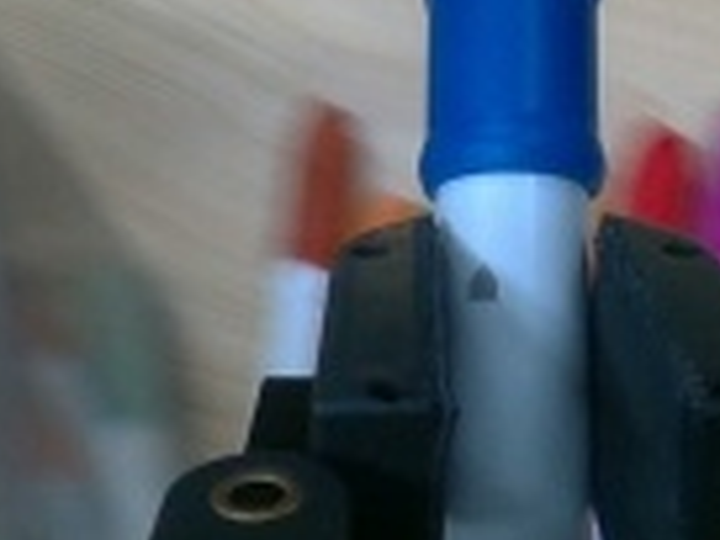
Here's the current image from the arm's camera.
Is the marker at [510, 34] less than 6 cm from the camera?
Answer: Nope
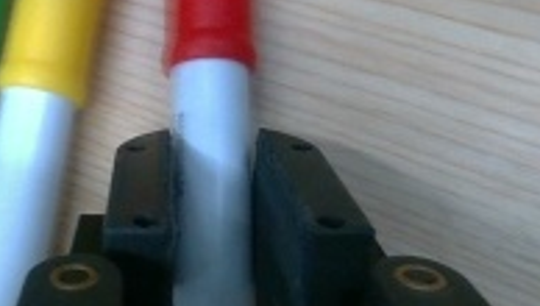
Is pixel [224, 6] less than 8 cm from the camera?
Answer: Nope
